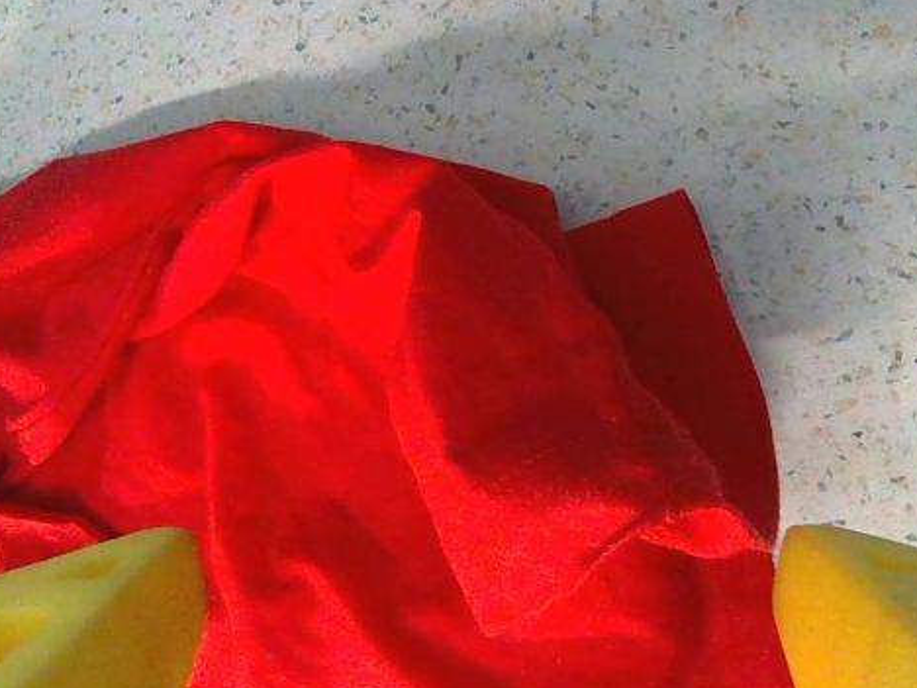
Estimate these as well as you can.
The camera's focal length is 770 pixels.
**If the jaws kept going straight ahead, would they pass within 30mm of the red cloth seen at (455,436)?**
yes

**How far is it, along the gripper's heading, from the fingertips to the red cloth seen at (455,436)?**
In the pointing direction, the distance still to close between the jaws and the red cloth seen at (455,436) is 0.040m.

